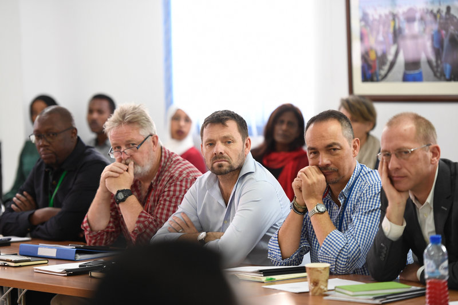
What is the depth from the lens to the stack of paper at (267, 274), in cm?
432.0
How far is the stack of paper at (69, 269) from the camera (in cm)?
479.3
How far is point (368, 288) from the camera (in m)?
3.643
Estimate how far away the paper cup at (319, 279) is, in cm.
367.2
